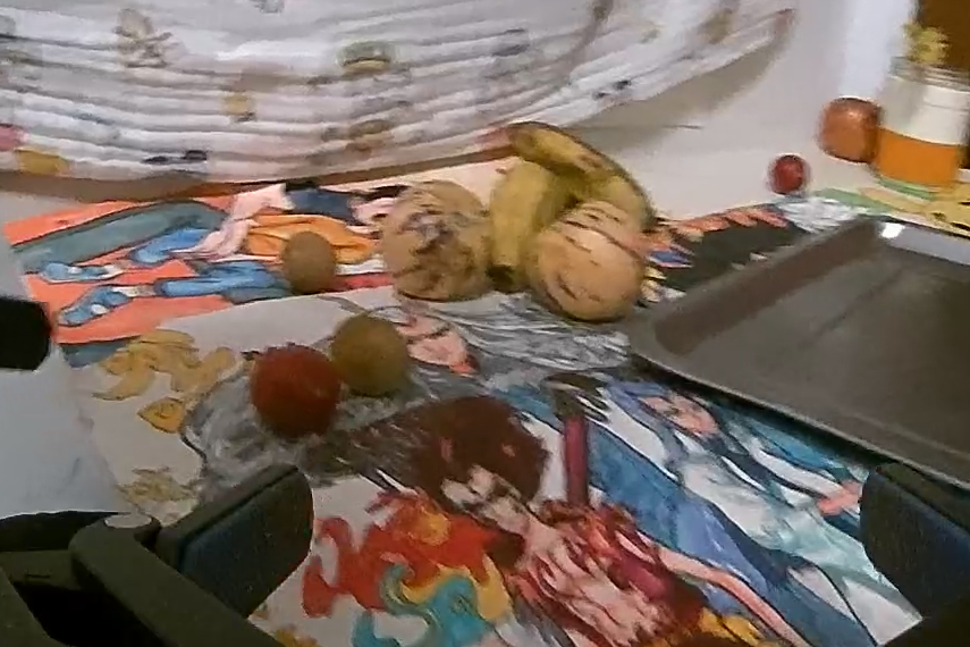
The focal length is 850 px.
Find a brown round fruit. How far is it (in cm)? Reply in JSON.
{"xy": [370, 352], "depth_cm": 28.7}
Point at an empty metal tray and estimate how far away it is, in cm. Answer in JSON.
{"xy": [904, 347], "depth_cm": 38.4}
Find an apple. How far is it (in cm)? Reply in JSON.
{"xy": [848, 129], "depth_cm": 77.9}
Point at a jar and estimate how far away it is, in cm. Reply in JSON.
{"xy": [924, 129], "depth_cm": 69.3}
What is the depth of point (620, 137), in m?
0.665
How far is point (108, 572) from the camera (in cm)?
7.0
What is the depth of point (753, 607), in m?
0.214
